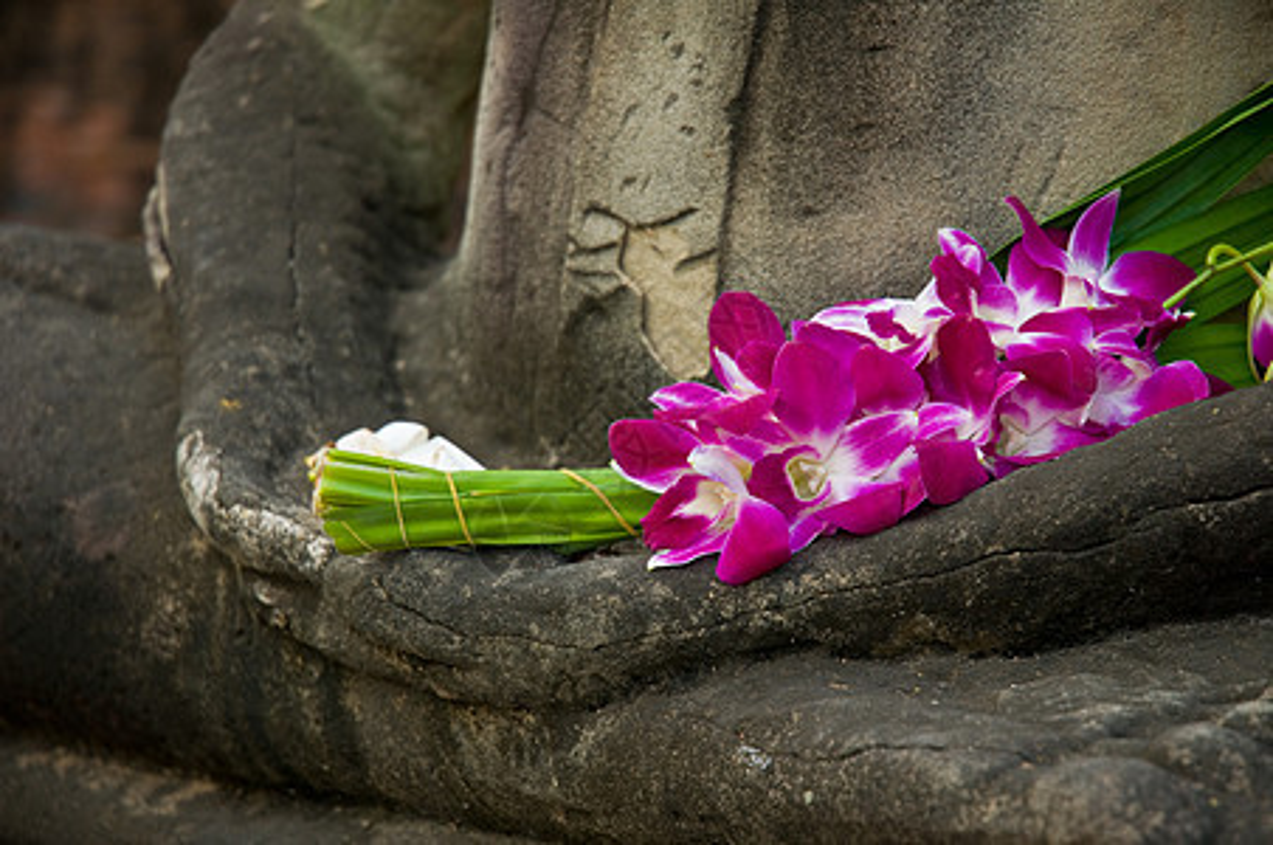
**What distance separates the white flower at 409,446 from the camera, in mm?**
Approx. 1051 mm.

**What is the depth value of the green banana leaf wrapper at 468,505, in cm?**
Approx. 98.6 cm.

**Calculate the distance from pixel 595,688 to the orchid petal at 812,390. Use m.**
Approx. 0.146 m.

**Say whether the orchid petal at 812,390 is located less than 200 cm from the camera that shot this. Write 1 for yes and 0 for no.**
1

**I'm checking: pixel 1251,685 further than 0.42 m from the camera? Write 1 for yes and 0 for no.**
1

